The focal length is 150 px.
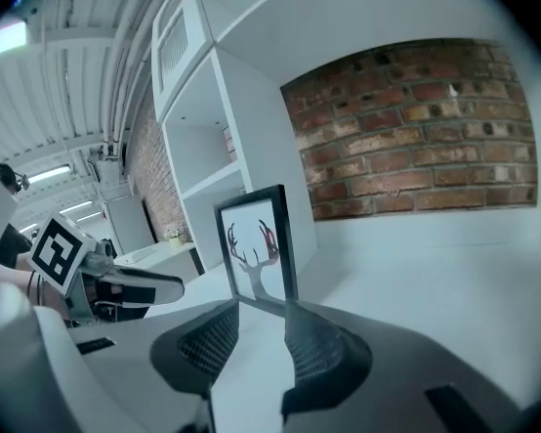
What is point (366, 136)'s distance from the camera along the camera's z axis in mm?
354

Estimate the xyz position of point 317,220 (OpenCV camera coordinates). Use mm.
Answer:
(165, 13, 503)

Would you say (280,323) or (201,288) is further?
(201,288)

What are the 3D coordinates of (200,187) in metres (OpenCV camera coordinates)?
(-0.154, -0.067, 0.305)

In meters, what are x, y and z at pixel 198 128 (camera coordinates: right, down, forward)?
(-0.237, -0.302, 0.430)

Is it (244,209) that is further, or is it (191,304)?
(191,304)

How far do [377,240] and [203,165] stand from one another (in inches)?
21.76

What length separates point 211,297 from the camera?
300 mm

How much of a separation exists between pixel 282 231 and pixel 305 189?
0.231m

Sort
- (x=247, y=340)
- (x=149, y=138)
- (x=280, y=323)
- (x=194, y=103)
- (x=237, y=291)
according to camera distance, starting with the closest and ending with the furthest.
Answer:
(x=247, y=340), (x=280, y=323), (x=237, y=291), (x=194, y=103), (x=149, y=138)

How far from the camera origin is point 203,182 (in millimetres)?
293

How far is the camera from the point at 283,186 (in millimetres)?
193

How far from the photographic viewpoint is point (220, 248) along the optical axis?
462 mm

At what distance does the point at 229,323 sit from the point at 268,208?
14.4 centimetres

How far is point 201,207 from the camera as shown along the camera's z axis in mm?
425

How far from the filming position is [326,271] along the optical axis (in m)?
0.306

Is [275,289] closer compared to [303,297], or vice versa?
[275,289]

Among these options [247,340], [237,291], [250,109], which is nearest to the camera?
[247,340]

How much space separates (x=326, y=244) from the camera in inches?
16.47

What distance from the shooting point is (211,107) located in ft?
1.180

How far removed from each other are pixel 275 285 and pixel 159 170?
151.5cm

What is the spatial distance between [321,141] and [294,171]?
182 millimetres

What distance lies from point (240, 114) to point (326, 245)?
389 millimetres
